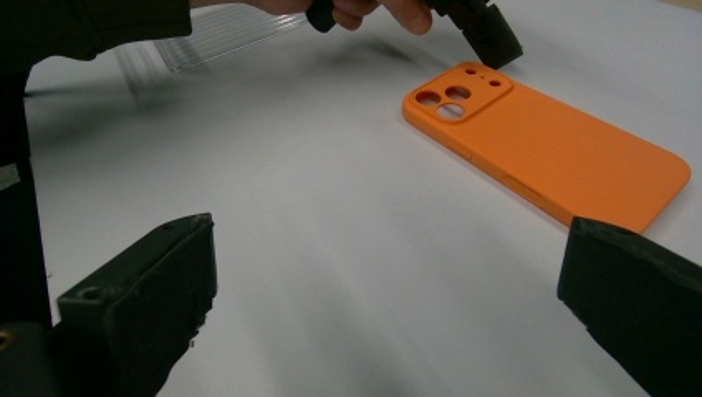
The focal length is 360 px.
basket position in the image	Not visible
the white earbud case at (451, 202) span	Not in the image
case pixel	(547, 153)
